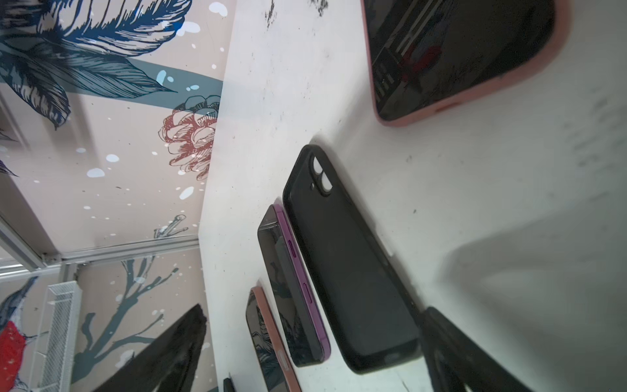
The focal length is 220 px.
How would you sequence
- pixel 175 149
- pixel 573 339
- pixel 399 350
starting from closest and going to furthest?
1. pixel 573 339
2. pixel 399 350
3. pixel 175 149

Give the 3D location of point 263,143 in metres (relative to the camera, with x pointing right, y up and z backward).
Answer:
(-0.063, 0.059, -0.283)

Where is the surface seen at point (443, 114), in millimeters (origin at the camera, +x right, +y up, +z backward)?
(62, 35, -105)

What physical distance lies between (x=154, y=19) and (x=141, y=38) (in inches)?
1.49

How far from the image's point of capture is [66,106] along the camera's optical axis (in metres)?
0.395

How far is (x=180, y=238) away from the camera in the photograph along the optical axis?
0.833m

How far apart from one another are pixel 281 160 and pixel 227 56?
0.295 m

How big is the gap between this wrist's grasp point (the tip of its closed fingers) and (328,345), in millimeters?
117

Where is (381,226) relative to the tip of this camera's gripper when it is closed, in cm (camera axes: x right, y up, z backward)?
(4.4, 3.1, -4.3)

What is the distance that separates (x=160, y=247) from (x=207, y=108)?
57.8cm

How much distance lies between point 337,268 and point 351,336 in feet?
0.149

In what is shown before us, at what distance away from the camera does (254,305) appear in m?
0.303

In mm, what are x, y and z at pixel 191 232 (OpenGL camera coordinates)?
(-461, -143, -838)

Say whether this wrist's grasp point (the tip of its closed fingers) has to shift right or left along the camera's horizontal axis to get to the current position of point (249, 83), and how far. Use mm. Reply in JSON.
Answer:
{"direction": "left", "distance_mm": 89}

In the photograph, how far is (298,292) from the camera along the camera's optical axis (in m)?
0.212

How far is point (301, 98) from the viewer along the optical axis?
8.05 inches

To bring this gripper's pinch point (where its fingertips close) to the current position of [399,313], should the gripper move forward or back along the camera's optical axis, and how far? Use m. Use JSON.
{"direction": "forward", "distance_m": 0.031}

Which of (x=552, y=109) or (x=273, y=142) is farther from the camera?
(x=273, y=142)

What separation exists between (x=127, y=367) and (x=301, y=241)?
0.149 meters

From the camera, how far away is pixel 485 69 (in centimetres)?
8.3

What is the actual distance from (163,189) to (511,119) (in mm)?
738

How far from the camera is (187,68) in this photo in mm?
410

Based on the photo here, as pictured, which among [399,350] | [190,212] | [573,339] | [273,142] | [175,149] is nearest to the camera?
[573,339]

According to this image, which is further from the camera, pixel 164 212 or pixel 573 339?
pixel 164 212

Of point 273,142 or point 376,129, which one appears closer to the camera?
point 376,129

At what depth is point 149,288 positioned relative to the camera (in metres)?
0.736

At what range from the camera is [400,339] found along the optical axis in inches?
4.95
